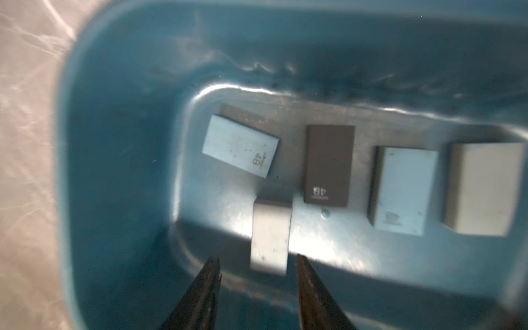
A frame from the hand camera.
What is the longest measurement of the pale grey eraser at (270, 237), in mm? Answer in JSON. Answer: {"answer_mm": 47}
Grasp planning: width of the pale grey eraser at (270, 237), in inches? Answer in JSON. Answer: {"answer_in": 1}
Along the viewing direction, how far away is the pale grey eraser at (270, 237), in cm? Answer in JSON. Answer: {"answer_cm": 12}
